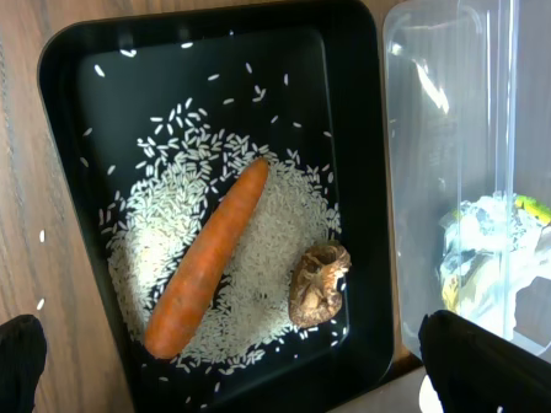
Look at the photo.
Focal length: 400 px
Which border of the image, left or right, is nearer to the carrot?
Answer: left
With sorted(objs, key=lambda o: o.x), would the carrot appear before or after a detection at the image's centre column?
Answer: before
